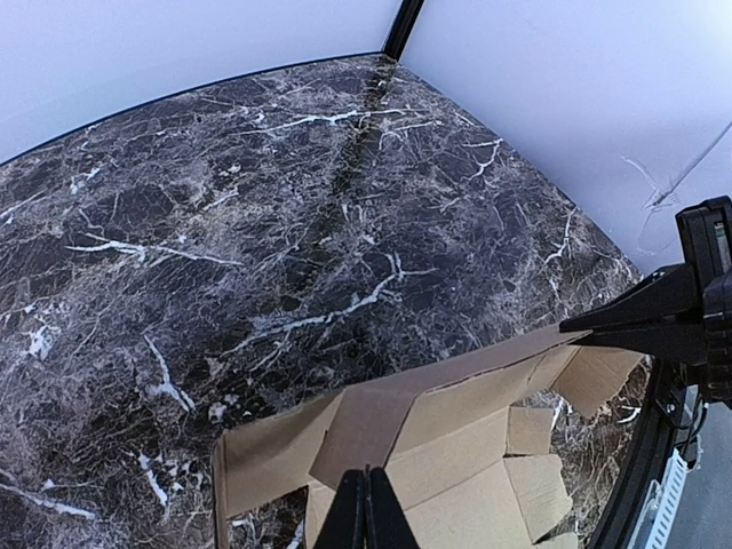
Q: Which one is less deep in the scene, the spot at (109, 344) or the spot at (127, 229)?
A: Should be the spot at (109, 344).
Q: Which one is less deep in the scene, the spot at (652, 269) or the spot at (49, 72)?
A: Should be the spot at (49, 72).
Q: Which one is less deep in the scene, the spot at (89, 332) or the spot at (649, 212)?
A: Should be the spot at (89, 332).
Q: How far back from the lens is the spot at (335, 152) in inches?
A: Roughly 18.3 inches from the viewpoint.
